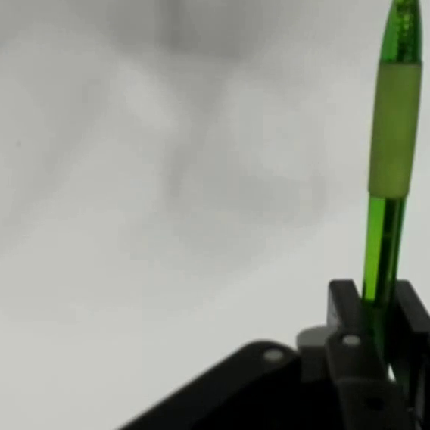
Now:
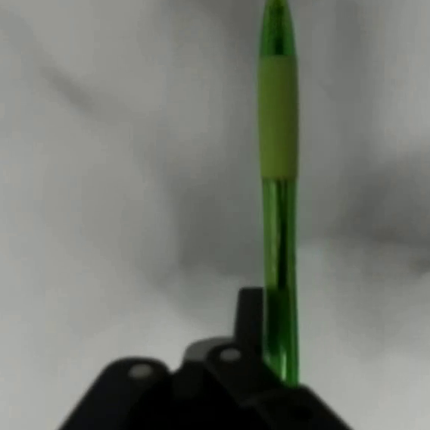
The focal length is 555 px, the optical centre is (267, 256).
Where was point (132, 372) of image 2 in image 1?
on the gripper
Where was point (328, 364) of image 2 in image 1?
[271, 113]
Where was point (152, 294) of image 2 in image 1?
[139, 65]
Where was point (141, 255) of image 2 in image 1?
[128, 33]
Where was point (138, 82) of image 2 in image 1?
out of view
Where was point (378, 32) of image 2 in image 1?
out of view
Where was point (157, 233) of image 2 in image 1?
[138, 14]
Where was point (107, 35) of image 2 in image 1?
out of view
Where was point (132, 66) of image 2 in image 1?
out of view
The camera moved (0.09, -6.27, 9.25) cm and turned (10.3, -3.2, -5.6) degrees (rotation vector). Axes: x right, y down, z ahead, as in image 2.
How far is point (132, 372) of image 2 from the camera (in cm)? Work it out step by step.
In image 1: it moves with the camera, so can't triangulate
Depth ≈ 11.2 cm
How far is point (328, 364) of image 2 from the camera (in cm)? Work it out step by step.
In image 1: (271, 113)
Lens distortion: small
With the camera's turn undone = (271, 113) rotated by (-10.3, 3.2, 5.6) degrees = (310, 218)
Disparity in y = 218 - 364 = -146 px
Pixels from centre = 218 - 256 = -38 px
Depth = (focal length × move down - pixels from centre × move ahead) / disparity = (555 × (-6.27) - (-38) × 9.25) / (-146) = (-3479.85 - (-351.5)) / (-146) = -3128.35 / (-146) = 21.4 cm
